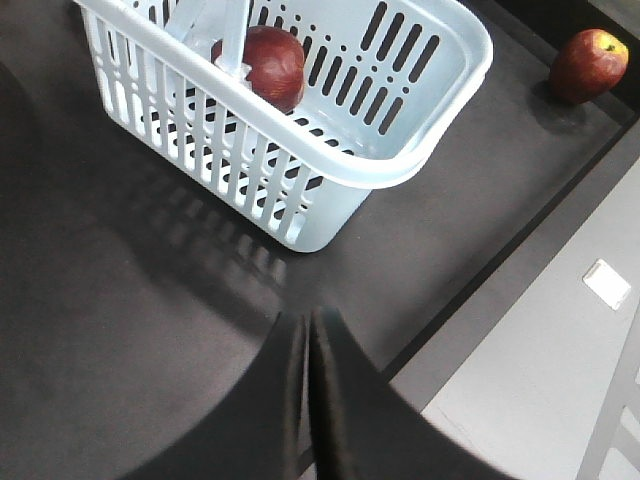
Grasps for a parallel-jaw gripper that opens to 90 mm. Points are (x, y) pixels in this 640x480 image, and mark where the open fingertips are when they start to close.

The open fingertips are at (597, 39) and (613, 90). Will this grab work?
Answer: Yes

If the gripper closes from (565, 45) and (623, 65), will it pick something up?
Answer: Yes

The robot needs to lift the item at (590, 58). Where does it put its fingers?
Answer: [[567, 56], [627, 77]]

